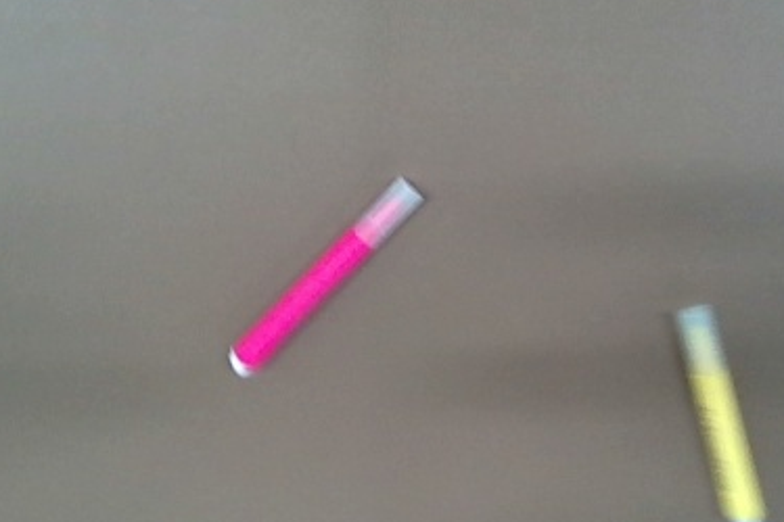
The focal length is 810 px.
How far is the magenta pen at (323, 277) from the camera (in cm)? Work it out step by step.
Actual size ≈ 13.7 cm
Edge pixels: (235, 370), (413, 185)
Apparent size = sqrt((413 - 235)^2 + (370 - 185)^2) = 257 px
Distance from the camera = focal length * actual size / apparent size = 810 * 13.7 / 257 = 43.2 cm
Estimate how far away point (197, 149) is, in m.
0.405
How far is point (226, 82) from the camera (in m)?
0.395
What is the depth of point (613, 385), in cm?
44.1
